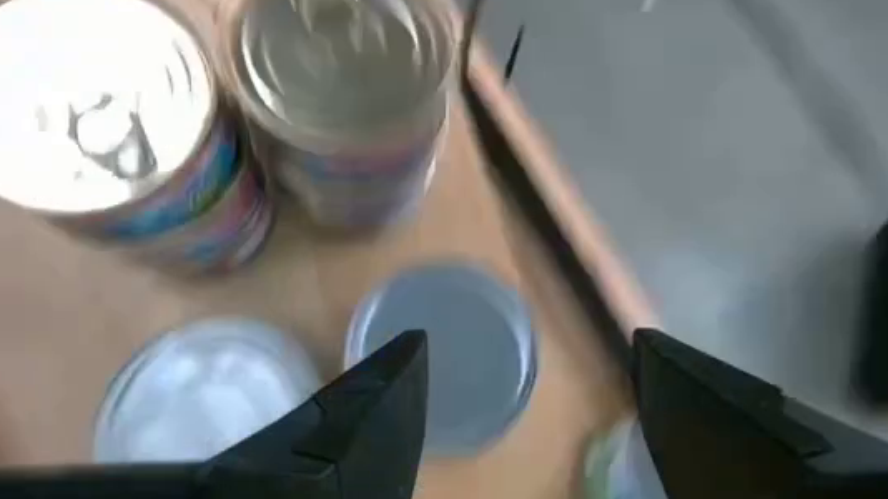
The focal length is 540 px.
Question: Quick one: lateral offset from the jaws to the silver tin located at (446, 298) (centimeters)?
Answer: Just about 2.7 cm left.

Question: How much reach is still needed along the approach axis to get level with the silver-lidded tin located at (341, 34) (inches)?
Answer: It's 4.9 in.

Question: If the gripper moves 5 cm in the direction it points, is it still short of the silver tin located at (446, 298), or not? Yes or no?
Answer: Yes.

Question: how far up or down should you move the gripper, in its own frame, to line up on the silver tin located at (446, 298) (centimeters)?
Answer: Go 3.6 cm down.

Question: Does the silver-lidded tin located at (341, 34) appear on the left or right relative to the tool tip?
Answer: Left, as far as I can tell.

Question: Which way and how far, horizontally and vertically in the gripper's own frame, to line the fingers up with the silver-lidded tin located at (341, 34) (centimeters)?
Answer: Shift 6.6 cm left and 6.4 cm up.

